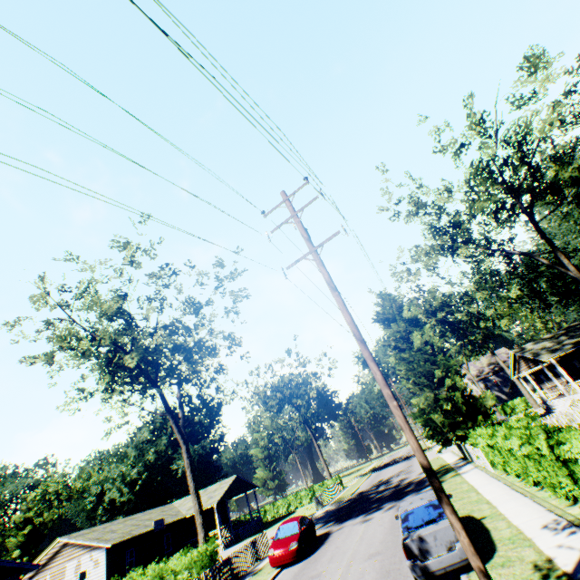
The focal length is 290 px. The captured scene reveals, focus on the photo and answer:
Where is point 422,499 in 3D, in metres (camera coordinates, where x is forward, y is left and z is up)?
(9.40, -4.30, -6.80)

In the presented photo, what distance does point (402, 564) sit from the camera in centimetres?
995

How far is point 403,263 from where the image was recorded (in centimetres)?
3294

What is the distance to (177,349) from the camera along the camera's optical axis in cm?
2062

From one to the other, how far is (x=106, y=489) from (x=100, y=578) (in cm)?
2932

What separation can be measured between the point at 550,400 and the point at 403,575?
1343 inches

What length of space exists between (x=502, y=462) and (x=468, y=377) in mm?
54646

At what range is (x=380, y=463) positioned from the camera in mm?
62844

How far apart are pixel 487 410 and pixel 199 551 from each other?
2299 centimetres

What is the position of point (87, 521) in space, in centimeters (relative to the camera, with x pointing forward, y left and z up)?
(4797, 3350, -3830)

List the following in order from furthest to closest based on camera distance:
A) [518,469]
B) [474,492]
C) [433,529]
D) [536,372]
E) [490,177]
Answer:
1. [536,372]
2. [490,177]
3. [474,492]
4. [518,469]
5. [433,529]

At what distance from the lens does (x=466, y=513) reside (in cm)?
1180

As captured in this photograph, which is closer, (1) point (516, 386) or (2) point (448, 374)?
(2) point (448, 374)

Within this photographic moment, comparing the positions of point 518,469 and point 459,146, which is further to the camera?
point 459,146

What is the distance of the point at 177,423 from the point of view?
21.8 m

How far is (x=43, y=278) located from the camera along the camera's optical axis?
1988cm

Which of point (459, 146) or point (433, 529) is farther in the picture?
point (459, 146)

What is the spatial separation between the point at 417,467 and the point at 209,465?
36672mm

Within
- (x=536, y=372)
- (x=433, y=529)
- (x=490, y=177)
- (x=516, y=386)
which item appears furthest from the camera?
(x=516, y=386)

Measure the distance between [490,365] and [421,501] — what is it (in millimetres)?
66584

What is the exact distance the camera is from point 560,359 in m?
34.2

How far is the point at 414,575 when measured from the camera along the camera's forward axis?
25.7 ft

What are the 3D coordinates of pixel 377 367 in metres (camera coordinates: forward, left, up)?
(7.00, -2.11, -1.87)
